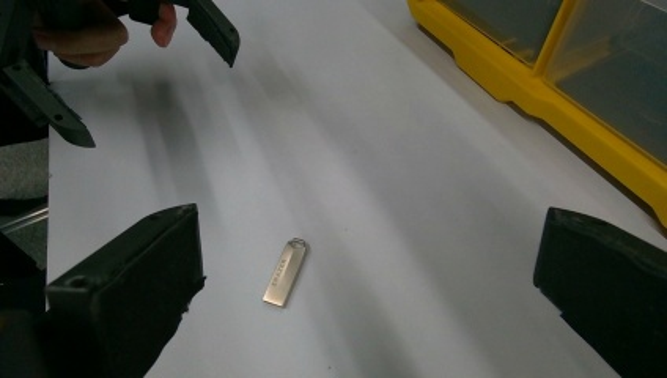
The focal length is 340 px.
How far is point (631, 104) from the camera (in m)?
0.178
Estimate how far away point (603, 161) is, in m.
0.196
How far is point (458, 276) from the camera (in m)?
0.179
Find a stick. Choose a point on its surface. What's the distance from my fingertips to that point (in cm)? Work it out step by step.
Where the fingertips would meet: at (360, 208), depth ≈ 11.2 cm
Stick: at (285, 274), depth ≈ 18.8 cm
Ahead = object depth − fingertip depth = 18.8 − 11.2 = 7.6 cm
Right of the fingertips ≈ -3.5 cm
Down from the fingertips ≈ 4.1 cm
Distance = √(ahead² + right² + down²) = √(7.6² + (-3.5)² + 4.1²) = 9.3 cm
